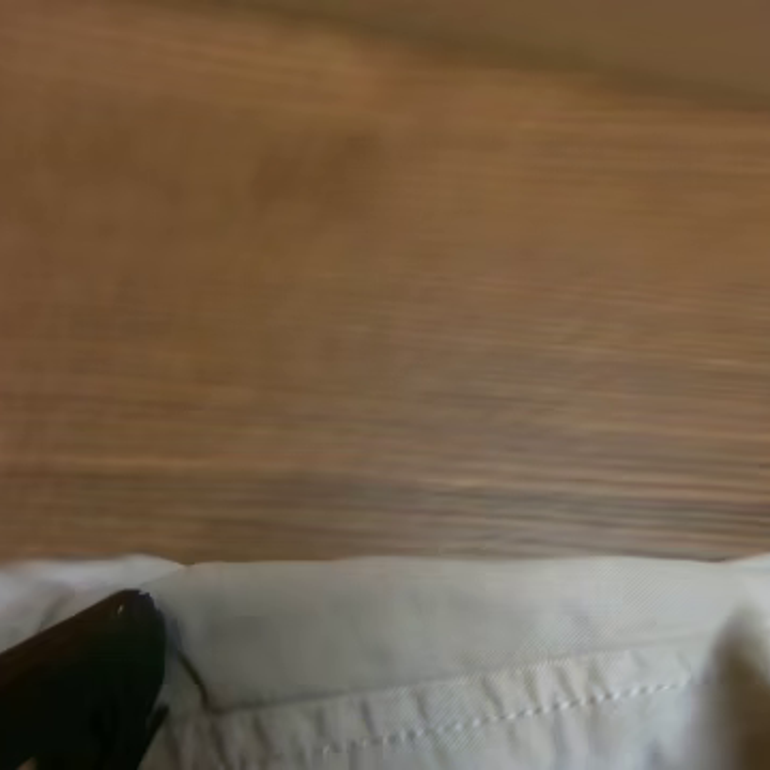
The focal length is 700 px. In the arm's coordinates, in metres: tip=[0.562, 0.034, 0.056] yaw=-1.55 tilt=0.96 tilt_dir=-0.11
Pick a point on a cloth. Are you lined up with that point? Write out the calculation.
Cloth: at (407, 664)
Going straight down, the gripper lands at: (430, 676)
Error right in the picture ≈ -0.005 m
Error up in the picture ≈ 0.002 m
Picture right, in the arm's axes = (cos(yaw), sin(yaw)) = (cos(-1.55), sin(-1.55)) = (0.021, -1.000)
Picture up, in the arm's axes = (-sin(yaw), cos(yaw)) = (1.000, 0.021)
Move = error right · picture right + error up · picture up = -0.005 · (0.021, -1.000) + 0.002 · (1.000, 0.021) = (0.002, 0.005) m
Target = tip + move = (0.562, 0.034) + (0.002, 0.005) = (0.564, 0.039) m
Length of the move = √(0.002² + 0.005²) = 0.005 m
Lined up (within 0.02 m)? 0.005 < 0.02, so yes
